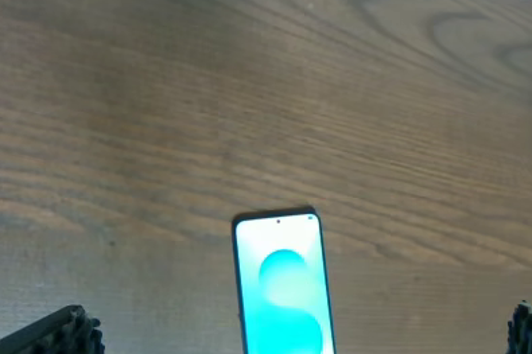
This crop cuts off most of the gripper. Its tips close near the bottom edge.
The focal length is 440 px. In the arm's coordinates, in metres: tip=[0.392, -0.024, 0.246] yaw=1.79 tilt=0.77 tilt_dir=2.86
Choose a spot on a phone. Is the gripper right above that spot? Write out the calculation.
Phone: pixel (282, 276)
Where the gripper would land: (159, 289)
Error right in the picture ~ 0.092 m
Error up in the picture ~ 0.010 m
Picture right, in the arm's axes = (cos(yaw), sin(yaw)) = (cos(1.79), sin(1.79)) = (-0.217, 0.976)
Picture up, in the arm's axes = (-sin(yaw), cos(yaw)) = (-0.976, -0.217)
Move = error right * picture right + error up * picture up = 0.092 * (-0.217, 0.976) + 0.010 * (-0.976, -0.217) = (-0.030, 0.088) m
New position = tip + move = (0.392, -0.024) + (-0.030, 0.088) = (0.362, 0.064) m
Length of the move = sqrt((-0.030)**2 + 0.088**2) = 0.093 m
Lined up (within 0.02 m)? 0.093 >= 0.02, so no
